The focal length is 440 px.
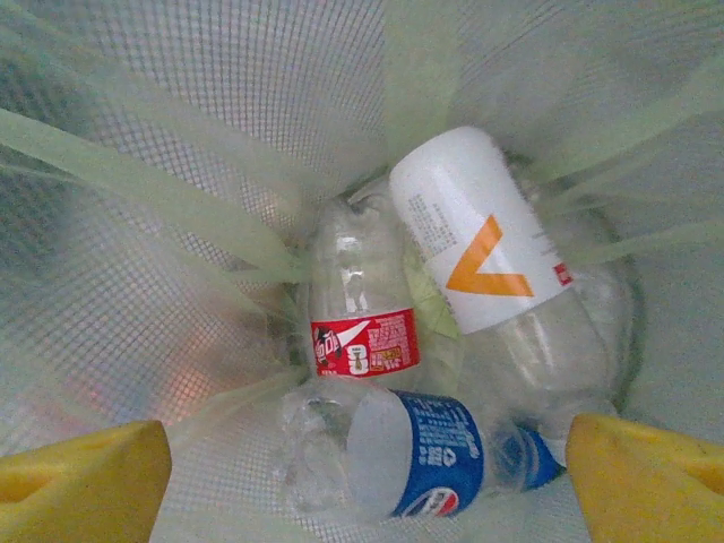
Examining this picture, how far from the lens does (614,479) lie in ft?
0.26

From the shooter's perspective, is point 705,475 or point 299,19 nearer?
point 705,475

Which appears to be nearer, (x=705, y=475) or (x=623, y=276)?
(x=705, y=475)

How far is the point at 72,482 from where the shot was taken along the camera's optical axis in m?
0.07

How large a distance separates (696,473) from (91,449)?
0.10 m

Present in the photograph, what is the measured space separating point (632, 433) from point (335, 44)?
0.448 feet

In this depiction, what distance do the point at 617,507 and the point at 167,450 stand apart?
89 millimetres

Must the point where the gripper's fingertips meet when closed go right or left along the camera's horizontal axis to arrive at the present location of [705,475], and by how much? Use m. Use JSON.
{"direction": "right", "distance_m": 0.054}

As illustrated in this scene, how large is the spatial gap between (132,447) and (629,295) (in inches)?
10.51

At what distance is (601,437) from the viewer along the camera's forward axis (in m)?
0.08

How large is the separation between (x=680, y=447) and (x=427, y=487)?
5.50 inches

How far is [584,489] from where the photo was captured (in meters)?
0.09

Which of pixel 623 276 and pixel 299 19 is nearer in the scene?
pixel 299 19

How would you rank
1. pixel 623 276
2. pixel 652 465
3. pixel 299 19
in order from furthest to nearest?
1. pixel 623 276
2. pixel 299 19
3. pixel 652 465

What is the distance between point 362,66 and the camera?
161 millimetres

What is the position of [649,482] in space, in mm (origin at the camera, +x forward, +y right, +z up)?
(68, 45, -33)

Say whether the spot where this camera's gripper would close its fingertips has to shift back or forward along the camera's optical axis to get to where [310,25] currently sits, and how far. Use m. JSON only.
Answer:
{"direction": "forward", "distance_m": 0.041}

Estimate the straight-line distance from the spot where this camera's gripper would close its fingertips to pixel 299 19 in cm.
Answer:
11.8

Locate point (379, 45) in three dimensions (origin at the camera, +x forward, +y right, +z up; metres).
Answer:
(0.153, 0.006, 0.079)

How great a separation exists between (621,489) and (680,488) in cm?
1.5

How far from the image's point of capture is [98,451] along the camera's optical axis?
0.08m

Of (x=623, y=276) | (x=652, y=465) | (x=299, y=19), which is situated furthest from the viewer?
(x=623, y=276)

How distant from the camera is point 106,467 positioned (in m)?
0.07

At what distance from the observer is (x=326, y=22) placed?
13.5 cm

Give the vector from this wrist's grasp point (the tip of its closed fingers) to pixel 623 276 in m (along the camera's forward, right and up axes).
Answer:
(0.165, 0.152, 0.033)

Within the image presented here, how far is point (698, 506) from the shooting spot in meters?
0.06

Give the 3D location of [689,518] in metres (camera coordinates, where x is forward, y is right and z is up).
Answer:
(0.060, 0.045, -0.034)
